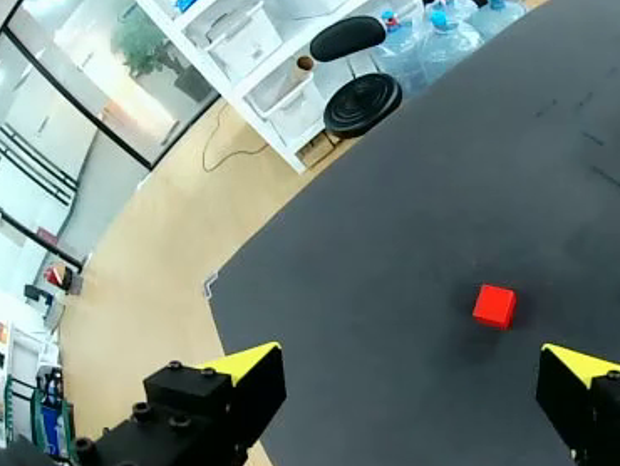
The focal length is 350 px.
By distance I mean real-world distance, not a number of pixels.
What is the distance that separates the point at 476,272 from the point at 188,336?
1762 millimetres

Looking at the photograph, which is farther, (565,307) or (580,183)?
(580,183)

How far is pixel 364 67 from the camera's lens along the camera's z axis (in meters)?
1.345

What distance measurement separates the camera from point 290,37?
136.3cm

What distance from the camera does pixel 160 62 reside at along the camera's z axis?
2.684 m

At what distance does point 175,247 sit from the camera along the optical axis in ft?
7.421

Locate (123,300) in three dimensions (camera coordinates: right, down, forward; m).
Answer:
(-1.490, 0.514, 2.444)

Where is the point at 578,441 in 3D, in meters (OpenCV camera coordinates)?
(0.064, 0.057, 0.059)

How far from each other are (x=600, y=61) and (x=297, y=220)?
505 mm

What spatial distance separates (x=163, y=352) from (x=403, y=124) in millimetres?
1905

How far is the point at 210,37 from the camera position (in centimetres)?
127.6

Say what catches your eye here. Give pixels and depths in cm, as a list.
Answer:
- red cube (493, 307): 27.0 cm

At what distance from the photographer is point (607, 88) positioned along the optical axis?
305mm

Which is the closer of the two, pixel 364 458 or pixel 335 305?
pixel 364 458

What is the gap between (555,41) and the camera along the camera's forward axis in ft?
1.273

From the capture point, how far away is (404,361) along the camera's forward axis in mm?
327

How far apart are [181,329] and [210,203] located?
809 mm

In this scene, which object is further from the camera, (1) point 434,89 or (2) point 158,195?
(2) point 158,195
